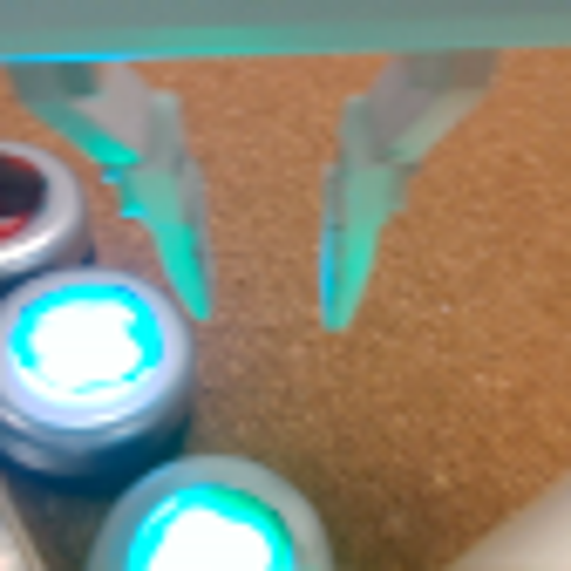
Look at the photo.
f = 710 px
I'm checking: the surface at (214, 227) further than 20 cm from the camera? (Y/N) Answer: Y
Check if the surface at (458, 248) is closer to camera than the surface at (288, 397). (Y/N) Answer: N
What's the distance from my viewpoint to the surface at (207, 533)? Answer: 19.2 cm
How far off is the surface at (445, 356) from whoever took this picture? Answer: 28.6 cm
